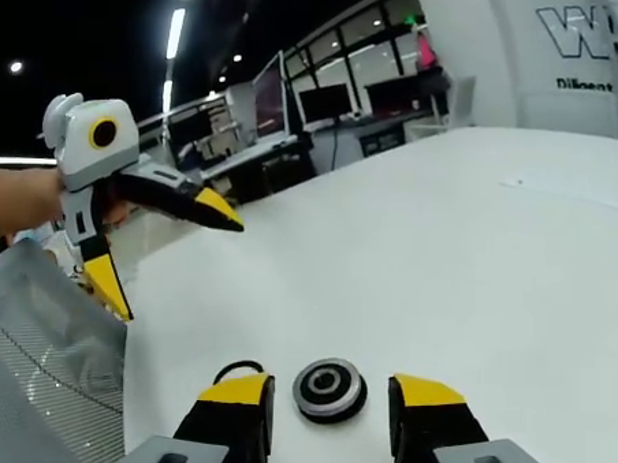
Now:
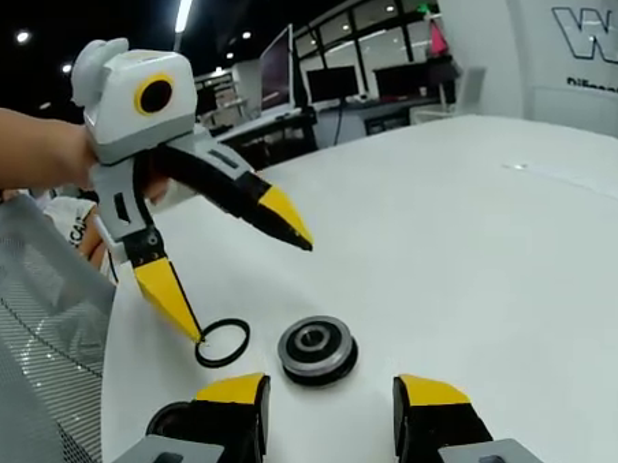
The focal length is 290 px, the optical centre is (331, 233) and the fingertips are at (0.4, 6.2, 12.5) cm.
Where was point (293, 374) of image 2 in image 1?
[306, 414]
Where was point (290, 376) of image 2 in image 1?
[303, 414]
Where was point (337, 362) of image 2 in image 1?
[347, 403]
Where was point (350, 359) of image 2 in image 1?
[360, 399]
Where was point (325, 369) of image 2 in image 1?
[337, 410]
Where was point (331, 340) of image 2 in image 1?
[342, 383]
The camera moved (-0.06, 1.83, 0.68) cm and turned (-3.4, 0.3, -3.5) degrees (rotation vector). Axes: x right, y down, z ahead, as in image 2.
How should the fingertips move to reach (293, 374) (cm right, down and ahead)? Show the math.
Match in image 1: (306, 414)
Lens distortion: too large to triangulate
Depth by eye ≈ 14.4 cm
Right of the camera ≈ -2.1 cm
Down from the camera ≈ 7.7 cm
From the fingertips = (right, down, depth) - fingertips = (-2.1, 7.7, 14.4) - (0.4, 6.2, 12.5) = (-2.5, 1.5, 1.9) cm
Between the fingers? no
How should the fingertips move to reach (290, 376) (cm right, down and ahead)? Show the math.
Match in image 1: (303, 414)
Lens distortion: too large to triangulate
Depth by eye ≈ 14.7 cm
Right of the camera ≈ -2.3 cm
Down from the camera ≈ 8.0 cm
From the fingertips = (right, down, depth) - fingertips = (-2.3, 8.0, 14.7) - (0.4, 6.2, 12.5) = (-2.7, 1.8, 2.2) cm
Between the fingers? no
